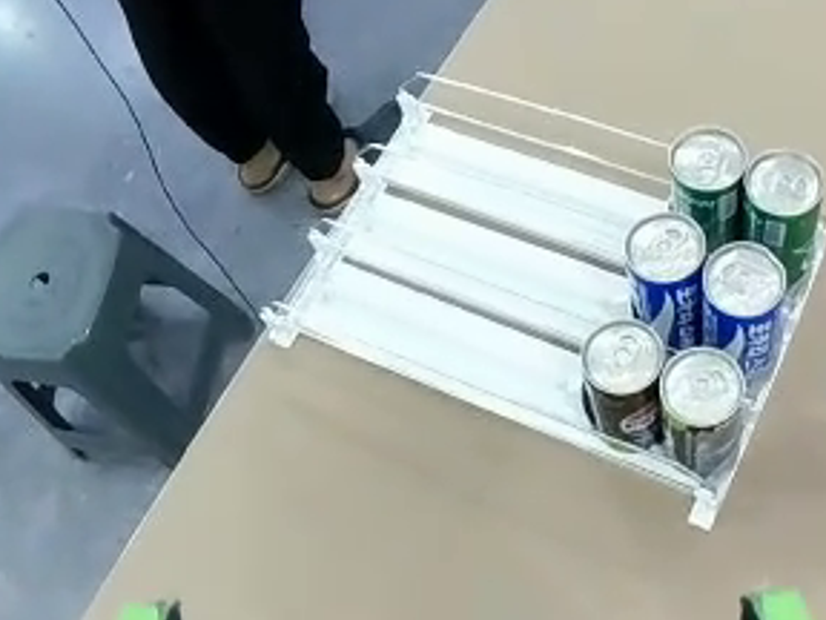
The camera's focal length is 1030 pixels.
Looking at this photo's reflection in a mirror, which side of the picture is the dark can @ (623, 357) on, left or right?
Left
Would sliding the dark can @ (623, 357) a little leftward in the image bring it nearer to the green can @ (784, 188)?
No
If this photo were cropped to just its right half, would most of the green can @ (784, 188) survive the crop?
Yes
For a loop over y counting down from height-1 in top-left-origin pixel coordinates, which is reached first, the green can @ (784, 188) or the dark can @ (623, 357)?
The dark can
